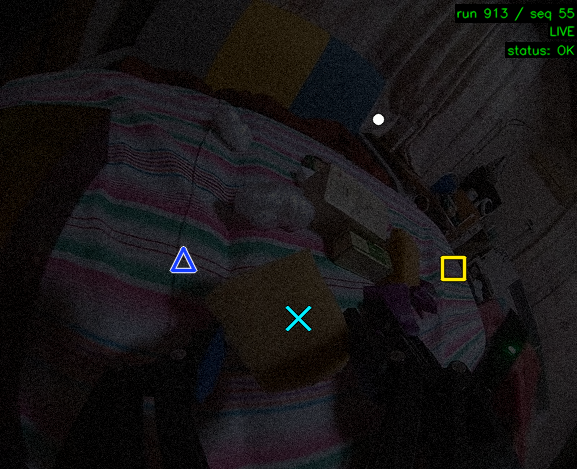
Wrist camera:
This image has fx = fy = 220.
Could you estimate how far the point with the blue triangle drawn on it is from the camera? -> About 145mm.
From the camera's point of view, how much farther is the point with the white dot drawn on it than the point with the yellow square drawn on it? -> About 494mm.
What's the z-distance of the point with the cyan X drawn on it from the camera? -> About 102mm.
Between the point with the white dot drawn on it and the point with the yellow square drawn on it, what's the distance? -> About 977mm.
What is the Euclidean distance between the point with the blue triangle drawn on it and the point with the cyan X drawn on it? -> About 94mm.
